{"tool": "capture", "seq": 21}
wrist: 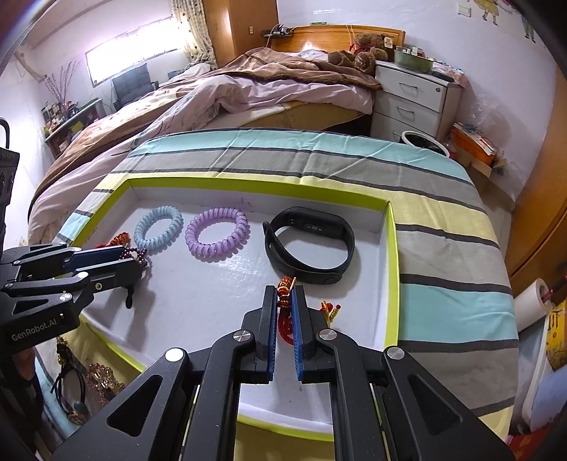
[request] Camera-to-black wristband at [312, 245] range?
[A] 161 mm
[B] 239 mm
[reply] [A] 161 mm
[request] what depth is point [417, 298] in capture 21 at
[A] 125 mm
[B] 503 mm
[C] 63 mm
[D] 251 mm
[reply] [A] 125 mm
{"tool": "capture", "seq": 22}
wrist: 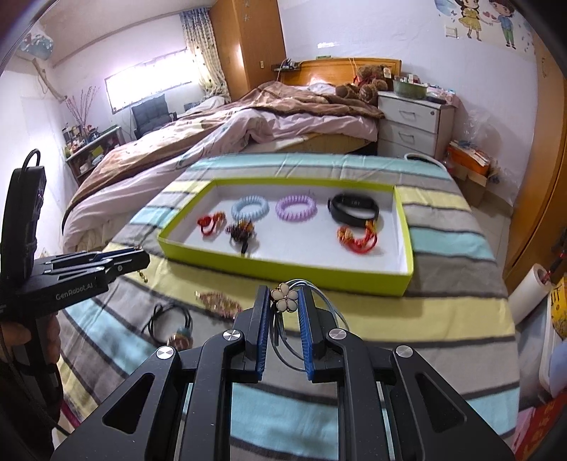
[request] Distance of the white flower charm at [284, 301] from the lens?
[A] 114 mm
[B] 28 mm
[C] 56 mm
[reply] [A] 114 mm
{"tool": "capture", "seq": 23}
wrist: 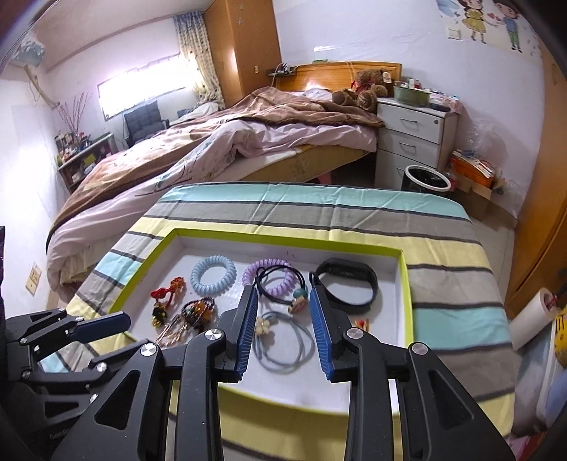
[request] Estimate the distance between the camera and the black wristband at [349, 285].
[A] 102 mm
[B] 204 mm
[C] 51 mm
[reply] [B] 204 mm
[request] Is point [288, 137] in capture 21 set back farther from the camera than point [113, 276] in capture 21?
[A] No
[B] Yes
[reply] [B] Yes
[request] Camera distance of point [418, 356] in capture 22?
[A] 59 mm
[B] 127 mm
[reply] [A] 59 mm
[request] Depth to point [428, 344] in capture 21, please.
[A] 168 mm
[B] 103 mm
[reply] [B] 103 mm
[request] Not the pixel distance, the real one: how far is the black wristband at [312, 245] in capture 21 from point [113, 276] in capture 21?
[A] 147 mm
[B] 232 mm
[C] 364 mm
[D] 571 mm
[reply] [A] 147 mm
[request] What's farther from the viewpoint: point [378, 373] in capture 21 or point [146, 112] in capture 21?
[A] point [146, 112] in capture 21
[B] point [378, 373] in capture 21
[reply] [A] point [146, 112] in capture 21
